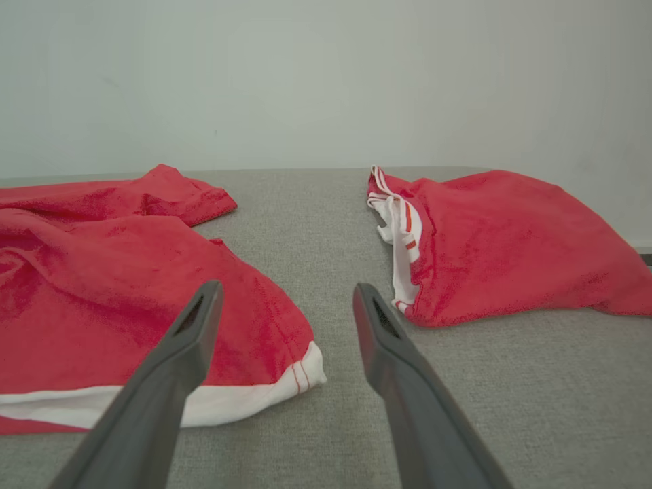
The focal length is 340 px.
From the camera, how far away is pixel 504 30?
1.735ft

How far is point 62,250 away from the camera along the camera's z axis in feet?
0.638

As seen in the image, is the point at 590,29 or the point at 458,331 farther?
the point at 590,29

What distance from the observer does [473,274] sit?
0.817 ft

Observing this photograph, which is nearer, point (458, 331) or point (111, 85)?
point (458, 331)

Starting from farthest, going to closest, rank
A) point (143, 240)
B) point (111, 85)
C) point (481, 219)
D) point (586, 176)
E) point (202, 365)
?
point (586, 176) > point (111, 85) > point (481, 219) > point (143, 240) > point (202, 365)

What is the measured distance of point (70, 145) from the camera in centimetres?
57.2

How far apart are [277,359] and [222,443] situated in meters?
0.048

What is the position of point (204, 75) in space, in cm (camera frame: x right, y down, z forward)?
(-19.8, -27.5, 52.9)

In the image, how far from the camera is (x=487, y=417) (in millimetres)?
183

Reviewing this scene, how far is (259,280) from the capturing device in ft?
0.707

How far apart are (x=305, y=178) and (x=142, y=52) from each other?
362mm

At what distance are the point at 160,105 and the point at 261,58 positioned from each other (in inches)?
7.50

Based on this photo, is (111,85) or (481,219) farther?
(111,85)

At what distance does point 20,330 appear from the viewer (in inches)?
7.10

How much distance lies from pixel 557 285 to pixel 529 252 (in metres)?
0.032

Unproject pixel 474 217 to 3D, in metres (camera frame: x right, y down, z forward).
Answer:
(0.118, -0.021, 0.283)

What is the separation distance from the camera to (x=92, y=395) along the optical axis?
16.6 cm

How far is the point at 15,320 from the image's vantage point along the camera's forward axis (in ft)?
0.598

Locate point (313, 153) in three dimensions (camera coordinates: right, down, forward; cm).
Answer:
(-2.4, -16.7, 62.0)

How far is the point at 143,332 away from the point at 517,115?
66.4cm

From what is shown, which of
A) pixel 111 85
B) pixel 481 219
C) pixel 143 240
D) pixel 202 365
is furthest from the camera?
pixel 111 85

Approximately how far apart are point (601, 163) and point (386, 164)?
41.2 centimetres
